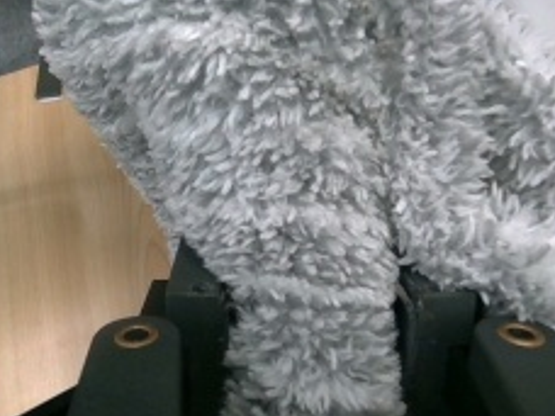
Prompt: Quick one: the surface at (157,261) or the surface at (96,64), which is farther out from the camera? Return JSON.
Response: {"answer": "surface at (157,261)"}

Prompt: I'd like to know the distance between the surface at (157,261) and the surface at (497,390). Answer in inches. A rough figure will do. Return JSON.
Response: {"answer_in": 11}

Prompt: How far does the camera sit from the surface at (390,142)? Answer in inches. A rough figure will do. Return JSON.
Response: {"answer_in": 3}

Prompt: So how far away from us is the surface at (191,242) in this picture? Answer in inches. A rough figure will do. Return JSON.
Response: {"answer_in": 3}

